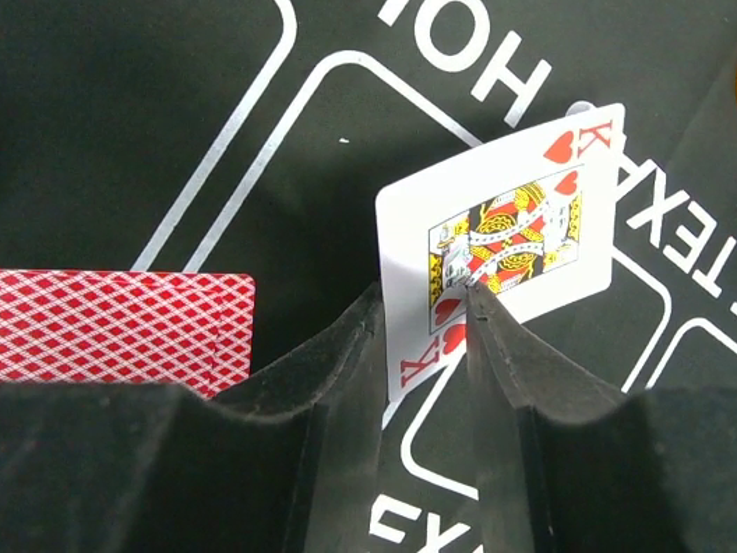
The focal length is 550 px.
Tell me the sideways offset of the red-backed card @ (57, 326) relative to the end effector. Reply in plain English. 8.4 centimetres to the left, more or less.
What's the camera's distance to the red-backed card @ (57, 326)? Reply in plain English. Roughly 12.3 centimetres.
